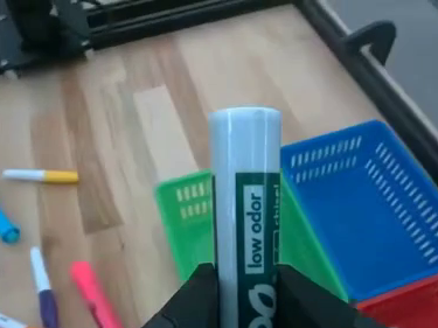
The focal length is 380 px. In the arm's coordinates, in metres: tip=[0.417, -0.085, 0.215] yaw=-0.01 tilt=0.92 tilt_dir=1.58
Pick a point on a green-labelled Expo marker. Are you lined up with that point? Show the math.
Green-labelled Expo marker: at (245, 210)
Going straight down, the gripper lands at: (244, 275)
Error right in the image ≈ -0.001 m
Error up in the image ≈ 0.006 m
Image right, in the arm's axes = (cos(yaw), sin(yaw)) = (cos(-0.01), sin(-0.01)) = (1.000, -0.010)
Image up, in the arm's axes = (-sin(yaw), cos(yaw)) = (0.010, 1.000)
Move = error right · image right + error up · image up = -0.001 · (1.000, -0.010) + 0.006 · (0.010, 1.000) = (-0.001, 0.006) m
Target = tip + move = (0.417, -0.085) + (-0.001, 0.006) = (0.416, -0.079) m
Distance to move = √((-0.001)² + 0.006²) = 0.006 m
Lined up (within 0.02 m)? 0.006 < 0.02, so yes
